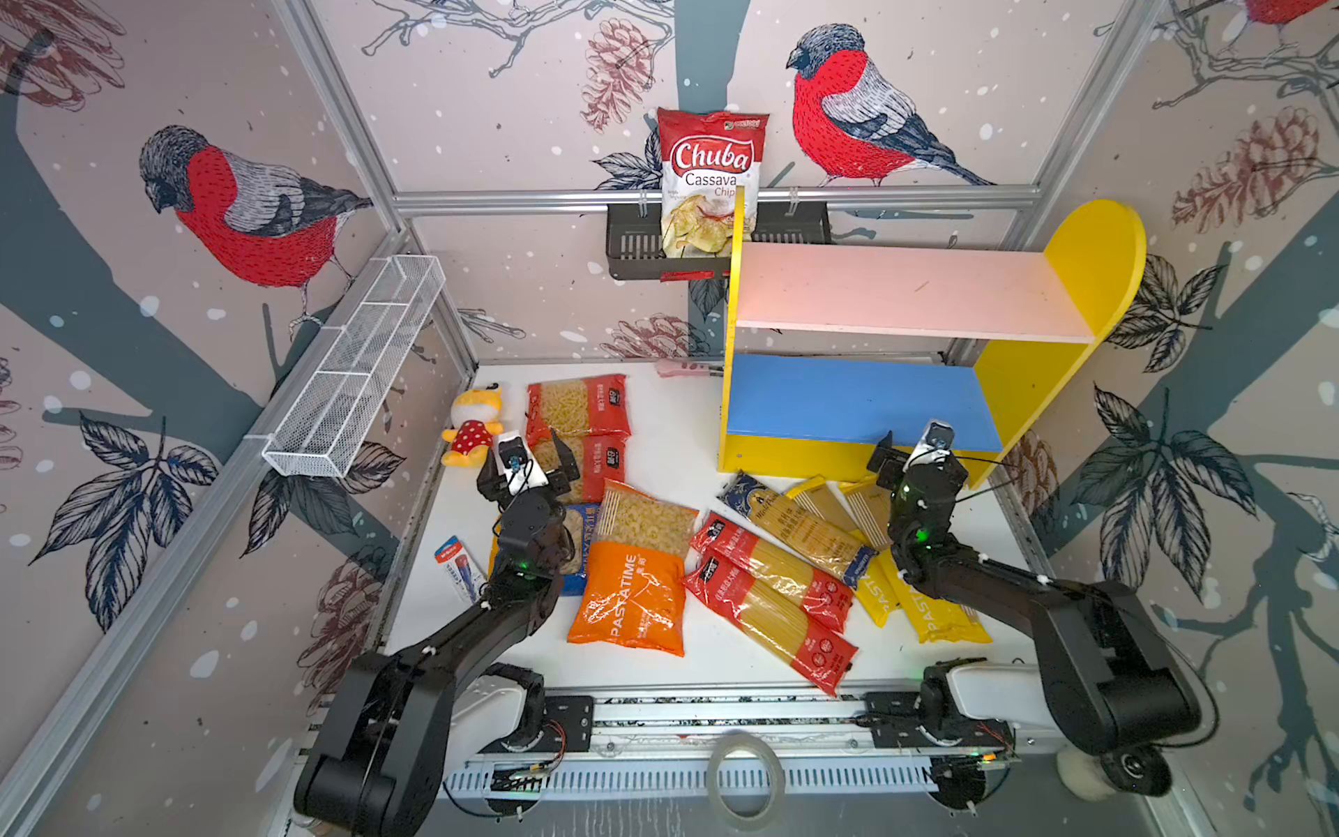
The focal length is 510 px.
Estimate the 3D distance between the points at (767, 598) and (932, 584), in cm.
27.1
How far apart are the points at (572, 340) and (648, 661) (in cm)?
74.1
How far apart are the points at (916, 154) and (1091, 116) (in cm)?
26.4
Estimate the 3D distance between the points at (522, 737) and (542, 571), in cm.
23.2
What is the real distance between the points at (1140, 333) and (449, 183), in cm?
116.7
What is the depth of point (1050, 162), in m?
0.90
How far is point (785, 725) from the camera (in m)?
0.76
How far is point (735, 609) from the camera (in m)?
0.83
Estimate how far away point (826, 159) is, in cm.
93.0
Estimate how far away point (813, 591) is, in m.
0.84
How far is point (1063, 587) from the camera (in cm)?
49.7
